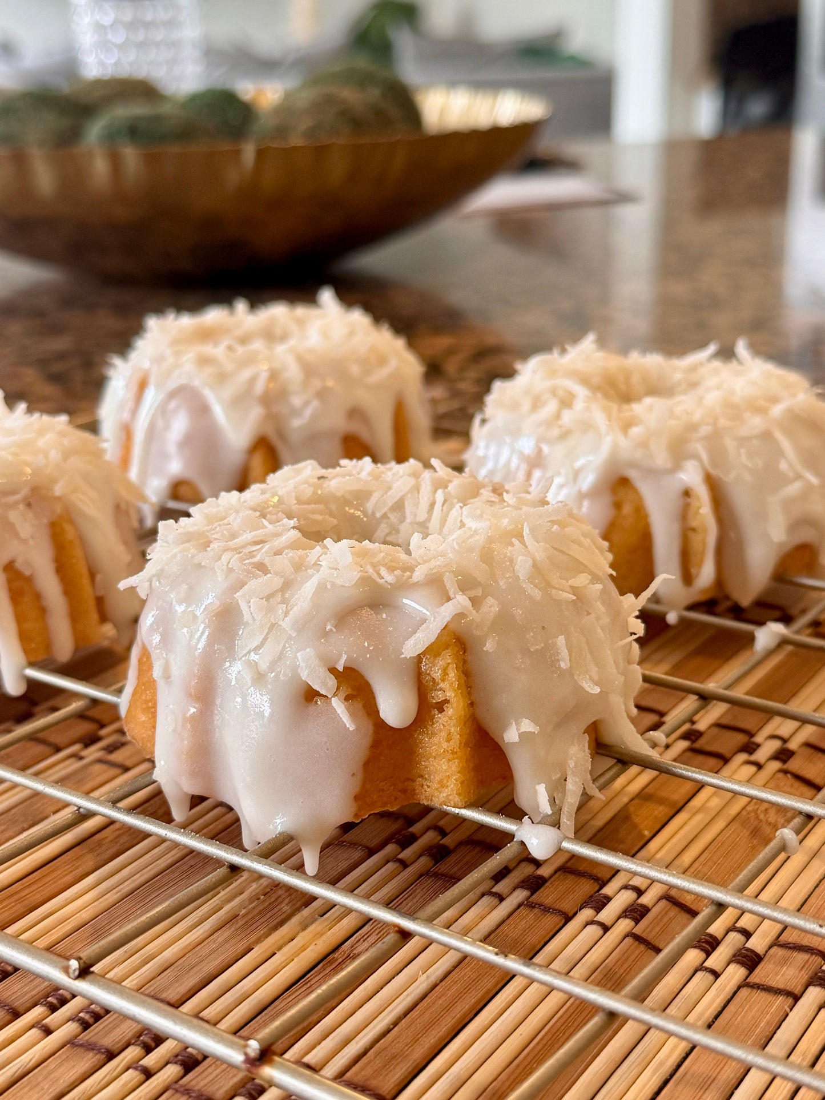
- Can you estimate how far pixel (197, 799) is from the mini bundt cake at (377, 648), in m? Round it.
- 0.05 m
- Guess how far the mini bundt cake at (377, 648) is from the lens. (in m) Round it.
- 0.35 m
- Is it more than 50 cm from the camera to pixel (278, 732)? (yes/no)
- no
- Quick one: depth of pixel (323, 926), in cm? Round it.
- 34 cm
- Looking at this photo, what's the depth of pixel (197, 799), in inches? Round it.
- 15 in
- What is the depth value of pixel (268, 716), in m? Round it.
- 0.35 m
